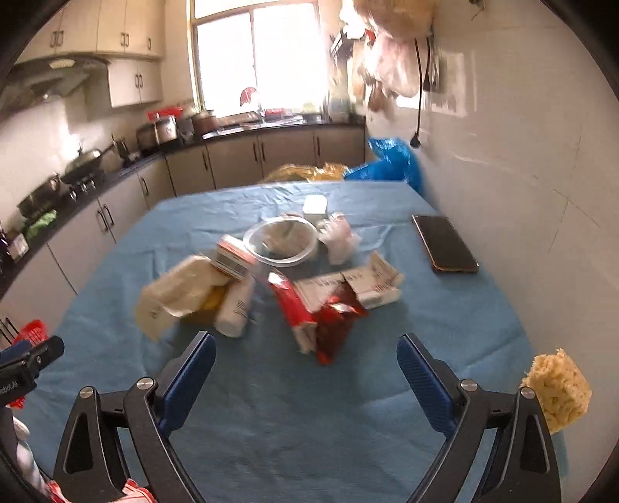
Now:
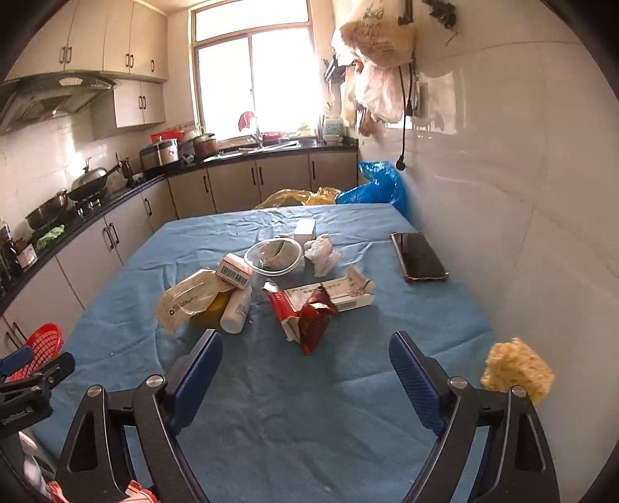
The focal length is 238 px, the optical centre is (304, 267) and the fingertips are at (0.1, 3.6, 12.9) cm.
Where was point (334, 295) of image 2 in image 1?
[357, 291]
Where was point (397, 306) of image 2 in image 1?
[426, 303]
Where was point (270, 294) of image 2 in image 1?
[277, 289]
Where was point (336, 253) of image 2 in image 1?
[355, 236]
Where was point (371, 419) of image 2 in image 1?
[402, 447]
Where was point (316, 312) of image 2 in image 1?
[340, 316]
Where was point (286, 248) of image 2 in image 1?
[296, 230]
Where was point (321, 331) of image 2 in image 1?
[343, 338]
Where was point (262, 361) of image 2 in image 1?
[268, 374]
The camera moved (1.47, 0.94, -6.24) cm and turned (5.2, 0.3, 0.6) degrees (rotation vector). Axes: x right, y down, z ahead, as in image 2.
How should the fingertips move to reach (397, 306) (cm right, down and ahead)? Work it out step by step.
Same point in image 1: (426, 303)
Lens distortion: too large to triangulate
Estimated depth ≈ 31.3 cm
Right of the camera ≈ 12.9 cm
Down from the camera ≈ 5.5 cm
From the fingertips = (right, down, depth) - fingertips = (12.9, 5.5, 31.3) - (0.1, 3.6, 12.9) = (12.8, 1.9, 18.4) cm
Between the fingers? no
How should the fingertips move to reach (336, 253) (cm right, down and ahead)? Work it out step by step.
Same point in image 1: (355, 236)
Lens distortion: too large to triangulate
Estimated depth ≈ 37.5 cm
Right of the camera = (x - centre x) × depth / focal length = (336 - 304) × 37.5 / 238 = 5.0 cm
Down from the camera = (y - centre y) × depth / focal length = (253 - 267) × 37.5 / 238 = -2.2 cm
From the fingertips = (right, down, depth) - fingertips = (5.0, -2.2, 37.5) - (0.1, 3.6, 12.9) = (4.9, -5.8, 24.6) cm
Between the fingers? no
